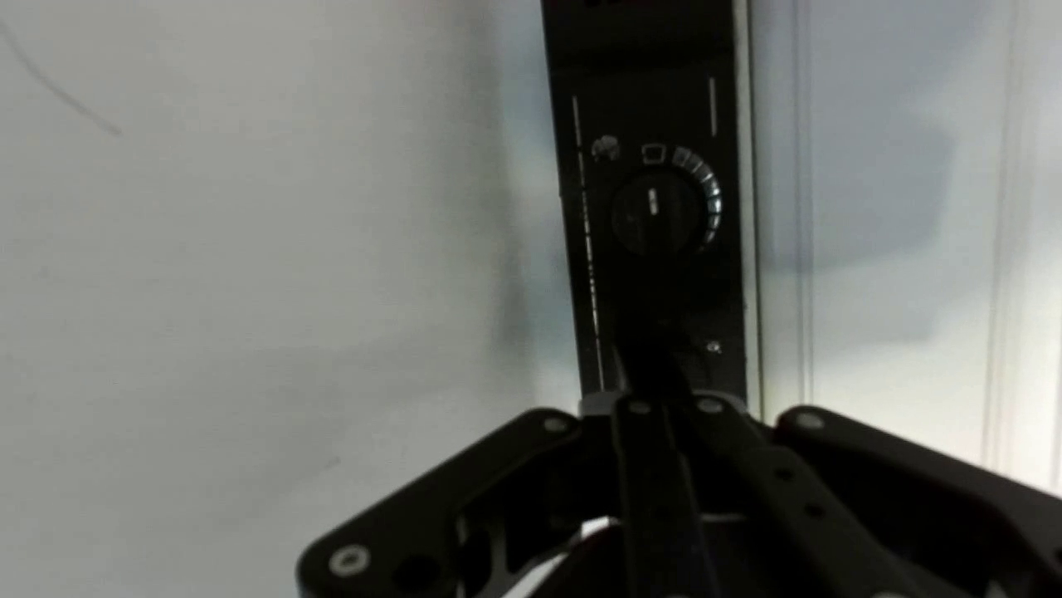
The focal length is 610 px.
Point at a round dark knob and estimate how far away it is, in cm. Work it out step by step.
Pixel: (658, 206)
Opposite edges: (612, 213), (703, 213)
Size in the image = 703 − 612 = 91 px
Real size ≈ 2.5 cm
Depth = focal length × real size / size in the image = 610 × 2.5 / 91 = 16.8 cm
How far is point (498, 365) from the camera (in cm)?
17.1
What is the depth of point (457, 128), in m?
0.15
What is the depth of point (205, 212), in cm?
10.4
